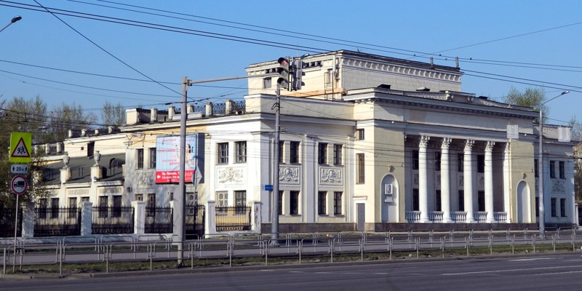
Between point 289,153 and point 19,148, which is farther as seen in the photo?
point 289,153

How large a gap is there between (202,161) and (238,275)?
18411mm

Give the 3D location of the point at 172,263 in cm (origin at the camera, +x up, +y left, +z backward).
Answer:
(-436, 436, -3203)

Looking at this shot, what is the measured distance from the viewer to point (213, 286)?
905 inches

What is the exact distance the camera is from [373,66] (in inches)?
3066

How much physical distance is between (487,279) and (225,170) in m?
41.9

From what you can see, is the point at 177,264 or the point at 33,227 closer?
the point at 177,264

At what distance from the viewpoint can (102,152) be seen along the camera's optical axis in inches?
3054

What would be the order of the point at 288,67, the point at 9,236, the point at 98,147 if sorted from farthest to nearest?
the point at 98,147 > the point at 9,236 > the point at 288,67

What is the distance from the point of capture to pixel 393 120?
69.1 m

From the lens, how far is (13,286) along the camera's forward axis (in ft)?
78.2

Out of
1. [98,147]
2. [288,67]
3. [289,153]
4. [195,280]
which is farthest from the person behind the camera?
[98,147]

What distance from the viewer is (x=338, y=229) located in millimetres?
67375

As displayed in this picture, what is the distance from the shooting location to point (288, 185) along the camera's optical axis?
213 ft

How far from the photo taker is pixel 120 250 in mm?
32156

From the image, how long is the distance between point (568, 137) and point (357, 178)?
54.0 ft

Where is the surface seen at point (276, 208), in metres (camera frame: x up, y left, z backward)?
(-3.21, 0.72, -44.38)

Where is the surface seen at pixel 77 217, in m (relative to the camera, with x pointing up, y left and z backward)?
(-4.15, 12.25, -49.84)

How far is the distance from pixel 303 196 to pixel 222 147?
23.3ft

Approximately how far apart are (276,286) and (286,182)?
42.5 meters

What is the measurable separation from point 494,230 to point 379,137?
14.9m

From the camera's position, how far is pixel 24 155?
28.2m

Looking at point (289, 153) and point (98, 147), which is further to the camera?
point (98, 147)
